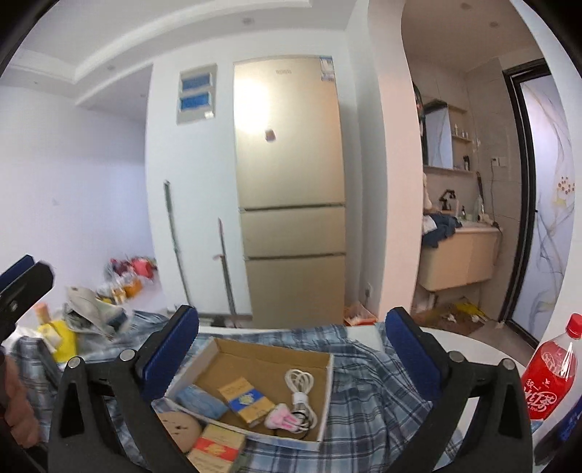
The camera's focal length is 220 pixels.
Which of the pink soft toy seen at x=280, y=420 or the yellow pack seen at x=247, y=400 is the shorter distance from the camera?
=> the pink soft toy
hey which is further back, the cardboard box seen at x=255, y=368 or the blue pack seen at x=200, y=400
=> the cardboard box
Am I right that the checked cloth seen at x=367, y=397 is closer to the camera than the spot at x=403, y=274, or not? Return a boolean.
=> true
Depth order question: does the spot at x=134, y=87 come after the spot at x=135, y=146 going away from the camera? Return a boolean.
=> false
